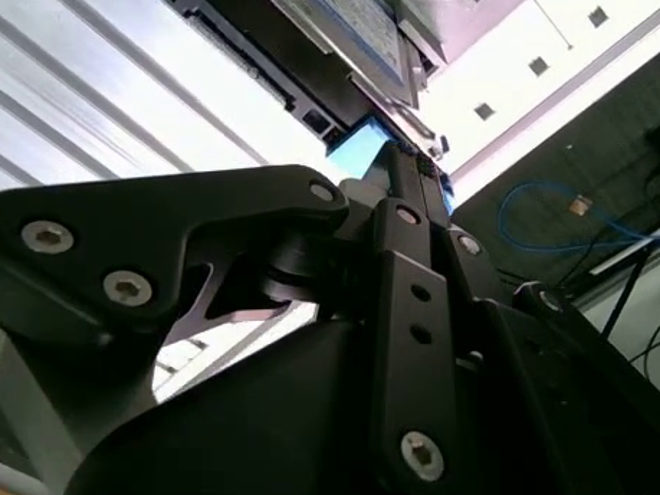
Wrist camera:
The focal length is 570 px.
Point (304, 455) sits 6.8 centimeters from the camera.
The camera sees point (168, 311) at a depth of 7.6 centimeters.
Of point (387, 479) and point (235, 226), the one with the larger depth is point (235, 226).
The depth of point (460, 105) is 33.1 centimeters.
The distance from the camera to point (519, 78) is 32.0 centimeters.
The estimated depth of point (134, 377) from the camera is 7.9 centimeters.
